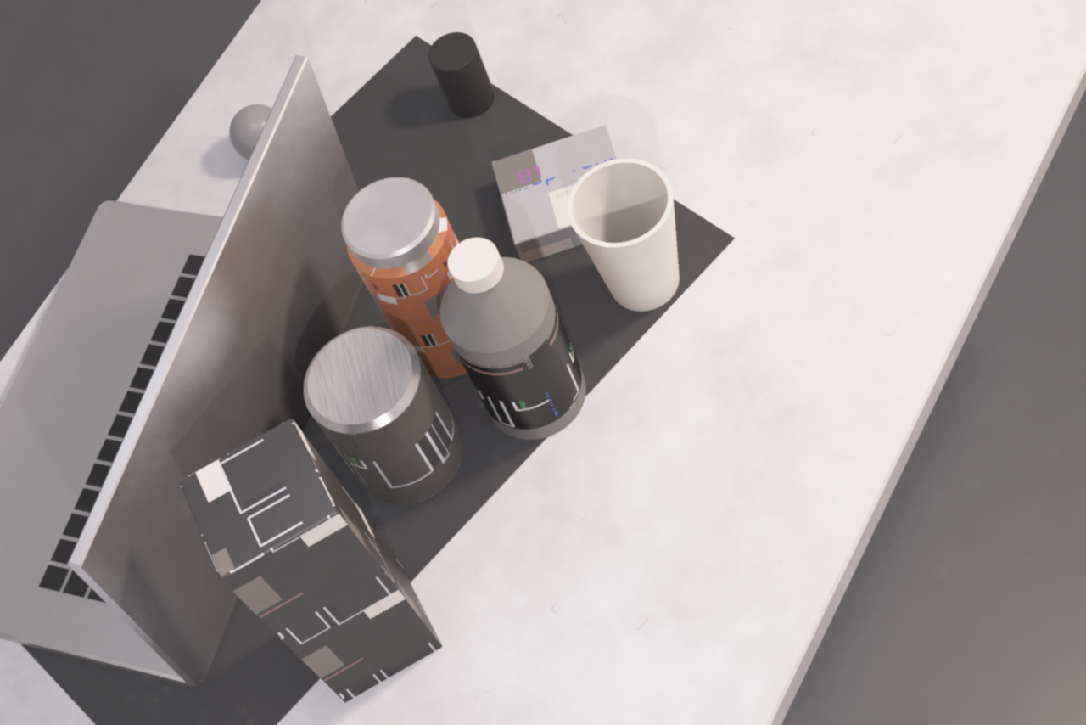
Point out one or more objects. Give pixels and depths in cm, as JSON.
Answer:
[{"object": "laptop", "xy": [187, 407], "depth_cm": 94.6}, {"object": "can", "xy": [384, 414], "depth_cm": 99.3}]

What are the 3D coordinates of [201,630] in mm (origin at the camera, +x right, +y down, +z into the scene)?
(-211, 165, 1032)

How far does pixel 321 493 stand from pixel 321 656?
0.144m

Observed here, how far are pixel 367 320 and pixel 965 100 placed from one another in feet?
1.440

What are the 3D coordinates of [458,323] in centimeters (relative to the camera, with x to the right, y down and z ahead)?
(-5.0, -2.3, 99.2)

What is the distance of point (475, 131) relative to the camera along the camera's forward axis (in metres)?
1.226

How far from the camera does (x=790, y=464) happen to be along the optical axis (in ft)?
3.413

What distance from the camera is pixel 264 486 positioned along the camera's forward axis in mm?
876

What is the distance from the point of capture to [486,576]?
1048mm

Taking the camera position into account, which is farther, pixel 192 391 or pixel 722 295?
pixel 722 295

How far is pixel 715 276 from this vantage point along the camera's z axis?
1.120 m

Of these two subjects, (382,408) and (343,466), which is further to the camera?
(343,466)

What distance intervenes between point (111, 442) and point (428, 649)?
0.283m

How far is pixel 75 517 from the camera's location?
1.121 m

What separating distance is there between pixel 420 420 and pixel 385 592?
11.9cm

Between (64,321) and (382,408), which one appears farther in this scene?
(64,321)

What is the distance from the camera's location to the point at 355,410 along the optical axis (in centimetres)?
99.8

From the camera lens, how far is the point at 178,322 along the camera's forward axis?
92.6 centimetres
